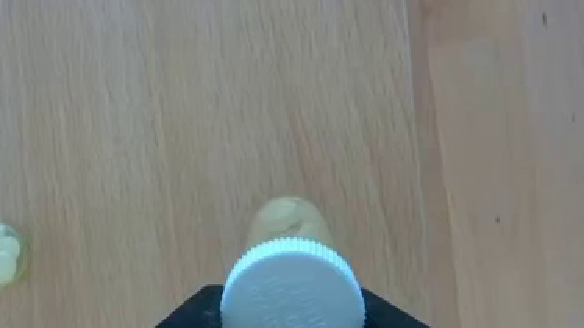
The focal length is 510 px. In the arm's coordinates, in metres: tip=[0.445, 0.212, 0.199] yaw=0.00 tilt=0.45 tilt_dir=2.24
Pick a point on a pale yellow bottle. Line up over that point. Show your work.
Pale yellow bottle: pixel (291, 302)
Spot straight below the gripper: (289, 312)
Error right in the picture ≈ 0.005 m
Error up in the picture ≈ 0.005 m
Picture right, in the arm's axes = (cos(yaw), sin(yaw)) = (cos(0.00), sin(0.00)) = (1.000, 0.000)
Picture up, in the arm's axes = (-sin(yaw), cos(yaw)) = (0.000, 1.000)
Move = error right · picture right + error up · picture up = 0.005 · (1.000, 0.000) + 0.005 · (0.000, 1.000) = (0.005, 0.005) m
Goal = tip + move = (0.445, 0.212) + (0.005, 0.005) = (0.450, 0.217) m
Distance to move = √(0.005² + 0.005²) = 0.007 m
Lined up already (within 0.02 m)? 0.007 < 0.02, so yes
